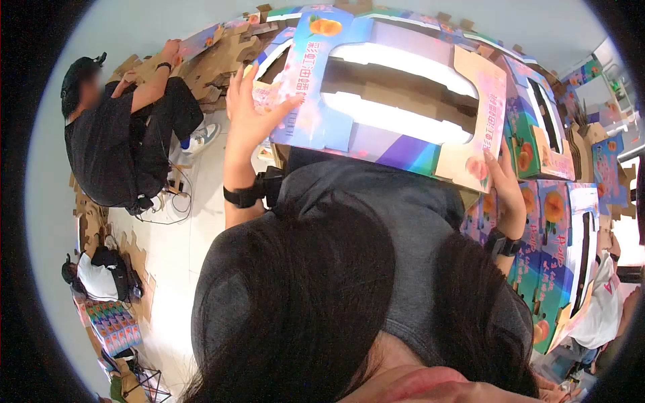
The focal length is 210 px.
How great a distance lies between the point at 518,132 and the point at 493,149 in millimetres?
273

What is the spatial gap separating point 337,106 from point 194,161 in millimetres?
1052

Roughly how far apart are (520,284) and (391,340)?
49.7 centimetres

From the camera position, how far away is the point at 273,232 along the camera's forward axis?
25.0 cm

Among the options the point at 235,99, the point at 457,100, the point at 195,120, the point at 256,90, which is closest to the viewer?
the point at 235,99

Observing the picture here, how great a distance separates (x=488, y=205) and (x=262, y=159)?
88.6cm

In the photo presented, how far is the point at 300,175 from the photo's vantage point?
0.406 m

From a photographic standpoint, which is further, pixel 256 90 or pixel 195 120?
pixel 195 120

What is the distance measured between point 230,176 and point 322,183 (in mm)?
172

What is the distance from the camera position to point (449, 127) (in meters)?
0.283

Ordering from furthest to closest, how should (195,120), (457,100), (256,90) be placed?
(195,120), (256,90), (457,100)

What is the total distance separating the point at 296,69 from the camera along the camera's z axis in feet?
0.896

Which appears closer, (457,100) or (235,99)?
(235,99)

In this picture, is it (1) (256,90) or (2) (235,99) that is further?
(1) (256,90)

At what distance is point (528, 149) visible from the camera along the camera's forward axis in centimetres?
35.7

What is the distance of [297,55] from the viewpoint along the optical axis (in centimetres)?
26.7

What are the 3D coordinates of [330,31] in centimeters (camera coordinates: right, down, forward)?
(-1.3, -27.1, 25.0)

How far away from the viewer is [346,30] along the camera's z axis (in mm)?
246

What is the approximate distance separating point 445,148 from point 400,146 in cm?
7.5

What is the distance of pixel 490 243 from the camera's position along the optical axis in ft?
0.914

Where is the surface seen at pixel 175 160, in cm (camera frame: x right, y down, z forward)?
(-103.2, -24.7, 97.4)

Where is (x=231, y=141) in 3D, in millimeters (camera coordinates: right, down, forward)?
(-155, -84, 259)

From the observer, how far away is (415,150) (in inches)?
11.78
